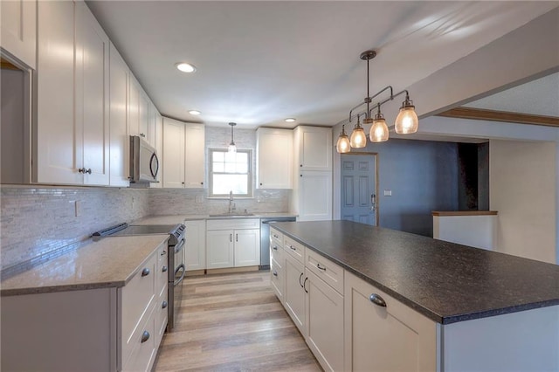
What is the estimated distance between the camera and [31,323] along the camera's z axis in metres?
1.02

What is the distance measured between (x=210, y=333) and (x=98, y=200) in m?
1.55

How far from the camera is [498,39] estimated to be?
63.7 inches

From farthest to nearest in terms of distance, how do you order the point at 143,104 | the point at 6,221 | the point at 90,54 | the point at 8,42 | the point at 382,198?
the point at 382,198
the point at 143,104
the point at 90,54
the point at 6,221
the point at 8,42

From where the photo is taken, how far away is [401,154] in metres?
5.12

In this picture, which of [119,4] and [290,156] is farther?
[290,156]

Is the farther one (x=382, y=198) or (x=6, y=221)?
(x=382, y=198)

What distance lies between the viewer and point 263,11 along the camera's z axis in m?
1.42

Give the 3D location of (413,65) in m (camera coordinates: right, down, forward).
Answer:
(1.12, -1.00, 2.03)

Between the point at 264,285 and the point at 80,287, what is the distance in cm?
246

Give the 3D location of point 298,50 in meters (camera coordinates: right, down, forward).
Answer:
(0.14, -1.02, 1.82)

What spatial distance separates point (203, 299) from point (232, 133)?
104 inches

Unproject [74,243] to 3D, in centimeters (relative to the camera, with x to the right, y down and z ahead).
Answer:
(-146, 41, 173)

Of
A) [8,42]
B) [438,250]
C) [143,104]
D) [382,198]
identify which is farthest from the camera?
[382,198]

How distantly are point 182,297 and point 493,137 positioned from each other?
4777mm

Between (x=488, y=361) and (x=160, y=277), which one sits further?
(x=160, y=277)

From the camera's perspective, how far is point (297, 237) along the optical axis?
6.87 ft

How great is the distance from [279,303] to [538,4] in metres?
3.07

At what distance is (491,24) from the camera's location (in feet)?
4.87

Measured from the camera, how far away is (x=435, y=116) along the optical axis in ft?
10.6

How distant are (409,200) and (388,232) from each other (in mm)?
3404

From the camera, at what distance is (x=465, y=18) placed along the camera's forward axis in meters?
1.46

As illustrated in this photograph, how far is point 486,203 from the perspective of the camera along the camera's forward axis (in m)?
5.23
